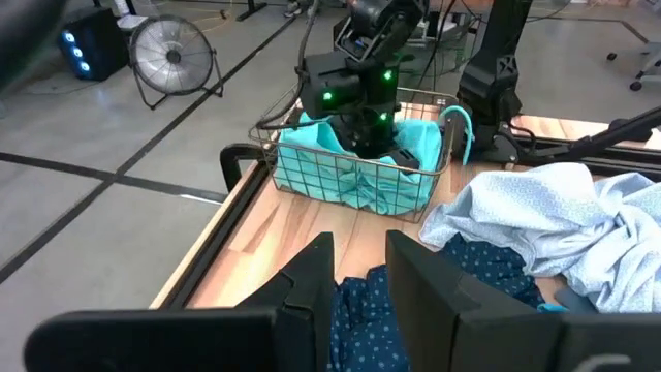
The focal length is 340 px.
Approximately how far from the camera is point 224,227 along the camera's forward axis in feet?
1.638

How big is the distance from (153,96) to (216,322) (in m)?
3.166

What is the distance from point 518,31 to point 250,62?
309.3cm

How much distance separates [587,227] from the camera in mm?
398

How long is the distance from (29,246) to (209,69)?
1.704 m

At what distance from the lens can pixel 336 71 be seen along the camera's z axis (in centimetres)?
40.8

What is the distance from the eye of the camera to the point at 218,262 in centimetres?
46.7

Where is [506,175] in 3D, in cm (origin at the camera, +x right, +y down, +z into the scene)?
(20.9, -1.7, 40.0)

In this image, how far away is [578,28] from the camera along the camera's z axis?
3723mm

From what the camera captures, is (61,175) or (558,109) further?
(558,109)

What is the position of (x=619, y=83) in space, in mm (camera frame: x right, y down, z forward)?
(2336, -865, 2698)

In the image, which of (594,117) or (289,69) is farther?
(289,69)

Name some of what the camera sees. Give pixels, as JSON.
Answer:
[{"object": "wire basket", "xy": [310, 164]}]

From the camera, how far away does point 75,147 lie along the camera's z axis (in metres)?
2.224

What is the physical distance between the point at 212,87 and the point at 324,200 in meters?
2.646

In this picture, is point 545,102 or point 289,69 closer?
point 545,102

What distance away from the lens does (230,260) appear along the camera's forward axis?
470 millimetres

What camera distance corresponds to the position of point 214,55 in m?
2.663
